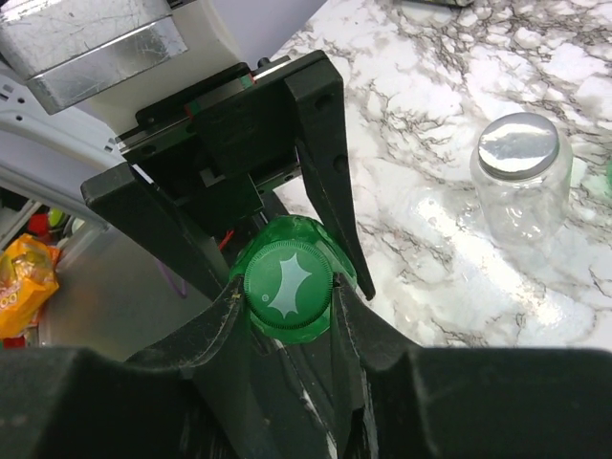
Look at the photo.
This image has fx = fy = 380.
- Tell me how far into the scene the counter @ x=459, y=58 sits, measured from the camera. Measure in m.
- 0.487 m.
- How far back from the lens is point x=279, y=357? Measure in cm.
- 45.4 cm.
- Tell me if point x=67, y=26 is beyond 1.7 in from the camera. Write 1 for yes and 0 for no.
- 1
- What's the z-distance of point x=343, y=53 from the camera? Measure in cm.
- 61.0 cm.
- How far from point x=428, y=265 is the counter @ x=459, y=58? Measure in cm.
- 28.3 cm.
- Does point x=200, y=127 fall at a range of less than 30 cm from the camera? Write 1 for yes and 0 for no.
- 1
